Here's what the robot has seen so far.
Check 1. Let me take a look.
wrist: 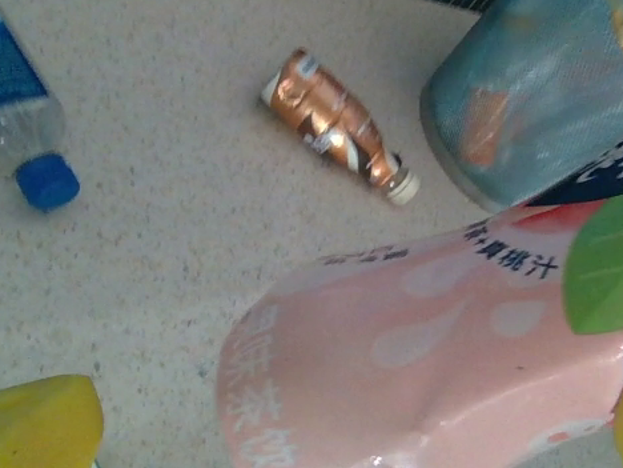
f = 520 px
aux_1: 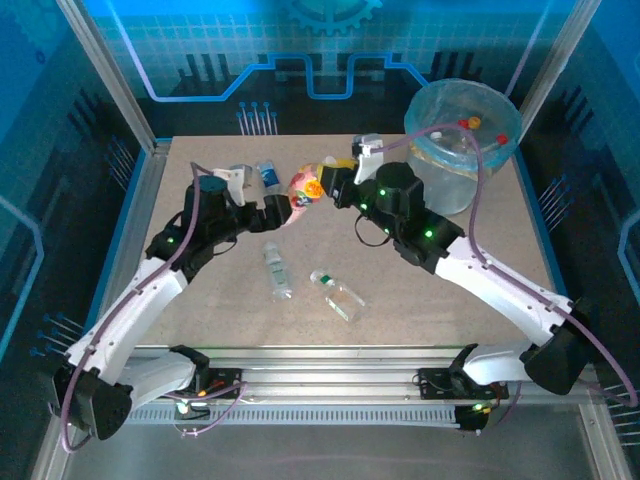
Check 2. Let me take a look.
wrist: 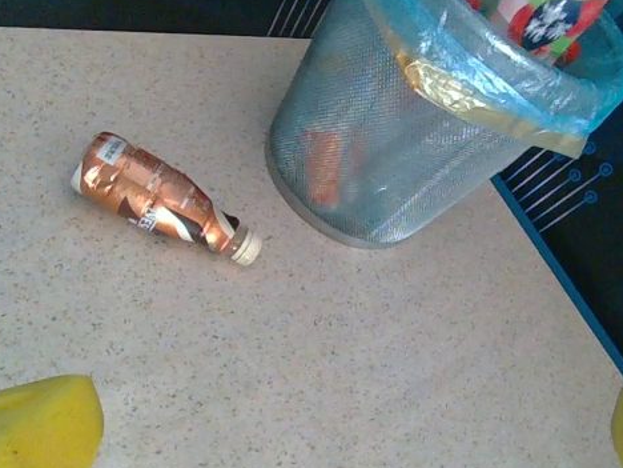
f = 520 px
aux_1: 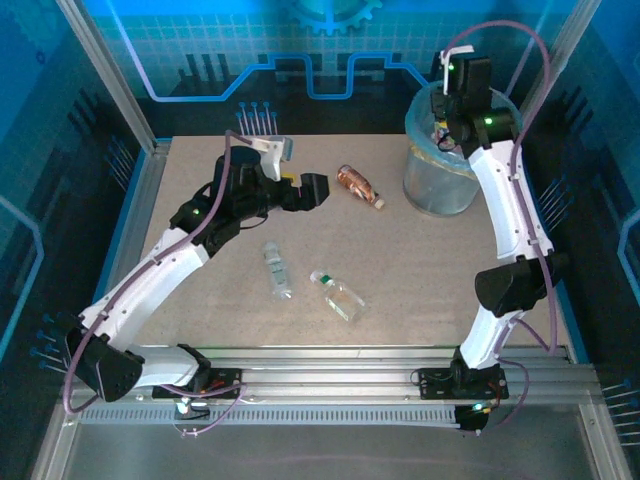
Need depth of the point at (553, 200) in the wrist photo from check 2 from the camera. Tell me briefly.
72.8 centimetres from the camera.

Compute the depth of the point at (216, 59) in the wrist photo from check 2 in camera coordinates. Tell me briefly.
Depth: 62.4 centimetres.

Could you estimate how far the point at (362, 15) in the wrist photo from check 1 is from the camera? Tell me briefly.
Depth: 60.0 centimetres.

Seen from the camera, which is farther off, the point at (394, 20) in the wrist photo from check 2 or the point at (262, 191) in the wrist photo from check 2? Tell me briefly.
Farther: the point at (262, 191) in the wrist photo from check 2

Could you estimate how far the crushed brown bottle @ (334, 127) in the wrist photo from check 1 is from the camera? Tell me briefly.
It's about 43.9 centimetres away.

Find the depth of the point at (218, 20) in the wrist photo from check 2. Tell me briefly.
63.0 centimetres or so.

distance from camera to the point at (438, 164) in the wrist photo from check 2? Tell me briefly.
The camera is 42.5 centimetres from the point at (438, 164) in the wrist photo from check 2.

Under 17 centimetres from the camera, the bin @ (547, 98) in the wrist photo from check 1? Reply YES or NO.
NO.

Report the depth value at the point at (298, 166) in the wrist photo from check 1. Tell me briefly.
Its depth is about 46.0 centimetres.

